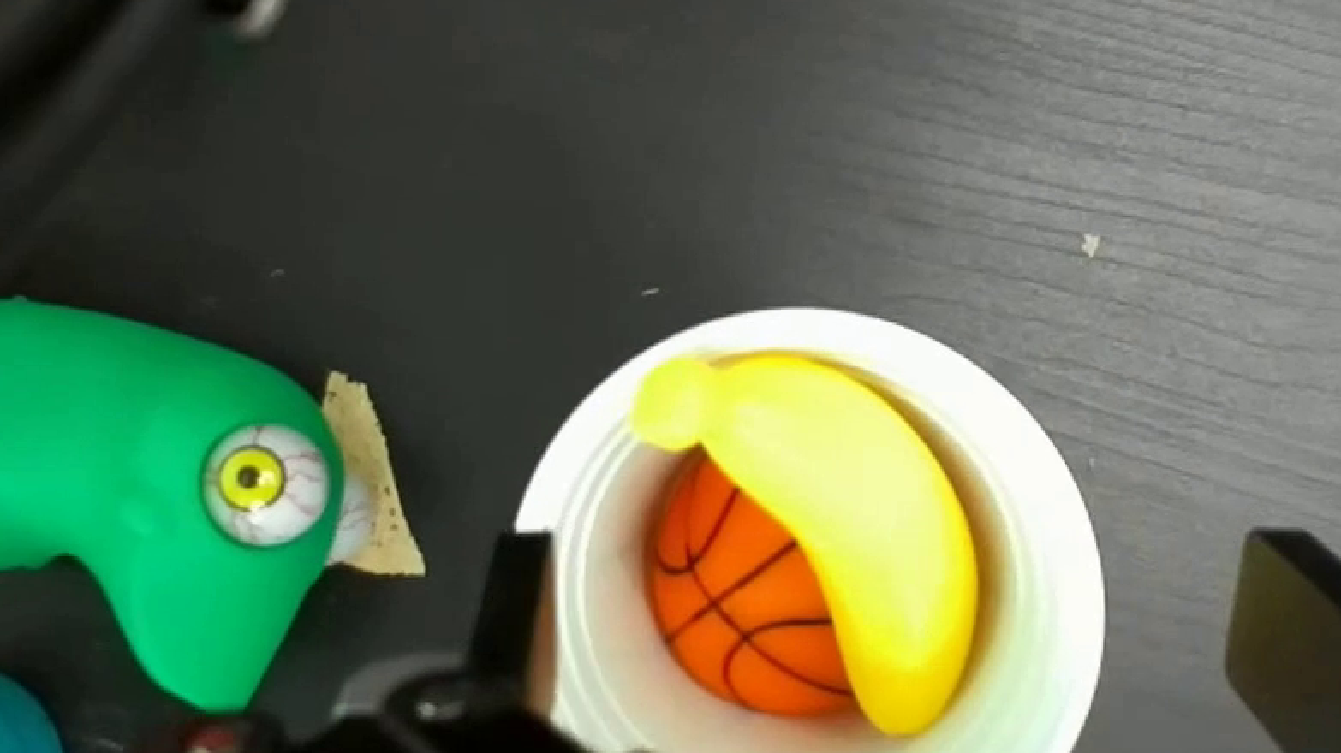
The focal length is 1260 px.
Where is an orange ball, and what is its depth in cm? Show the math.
Pixel: (732, 604)
Opposite edges: (674, 478), (792, 714)
Span in pixels = sqrt((792 - 674)**2 + (714 - 478)**2) = 264 px
Physical span ~ 5.5 cm
Depth = focal length * physical span / span in pixels = 1260 * 5.5 / 264 = 26.2 cm
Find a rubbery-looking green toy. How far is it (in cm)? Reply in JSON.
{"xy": [60, 450], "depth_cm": 27.8}
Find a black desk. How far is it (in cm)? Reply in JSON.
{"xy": [951, 110], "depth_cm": 32.0}
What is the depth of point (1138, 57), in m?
0.315
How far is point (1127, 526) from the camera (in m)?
0.316
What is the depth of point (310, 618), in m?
0.337
